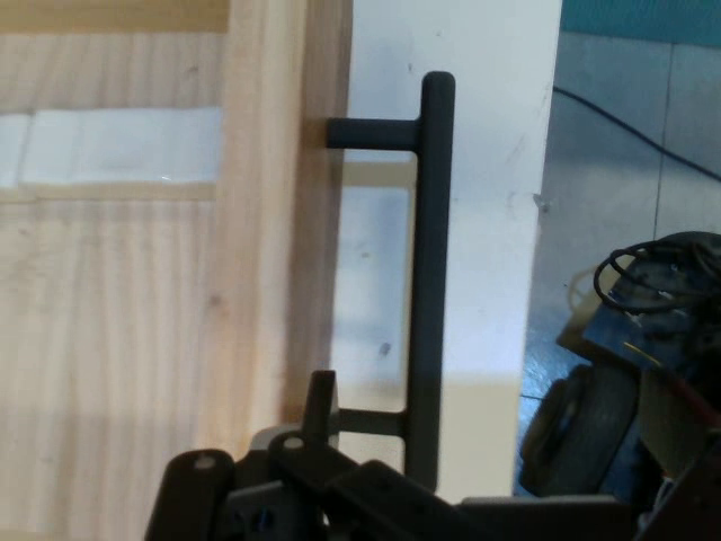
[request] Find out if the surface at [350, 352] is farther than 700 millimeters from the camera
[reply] No.
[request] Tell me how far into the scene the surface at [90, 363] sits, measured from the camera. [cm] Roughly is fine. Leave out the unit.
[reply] 35
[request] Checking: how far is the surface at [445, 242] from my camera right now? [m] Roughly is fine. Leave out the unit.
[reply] 0.28
